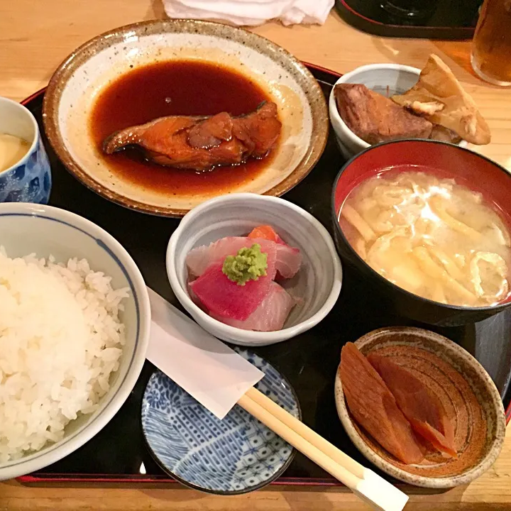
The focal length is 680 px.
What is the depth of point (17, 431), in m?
0.32
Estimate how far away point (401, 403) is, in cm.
34.9
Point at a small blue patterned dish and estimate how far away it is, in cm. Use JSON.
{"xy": [214, 438], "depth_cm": 35.3}
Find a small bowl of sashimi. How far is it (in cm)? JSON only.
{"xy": [253, 268], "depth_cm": 35.3}
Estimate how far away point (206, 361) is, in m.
0.36
